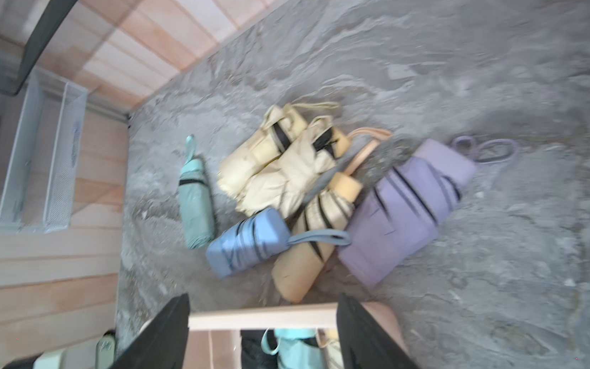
Of point column 87, row 19 and point column 432, row 208, which sits deeper in the scene?
Point column 87, row 19.
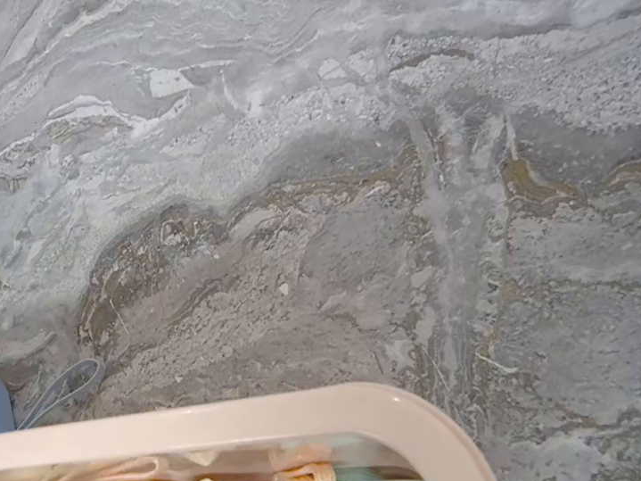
Of point column 464, row 400 and point column 210, row 95, which sits deeper in the scene?
Point column 210, row 95.
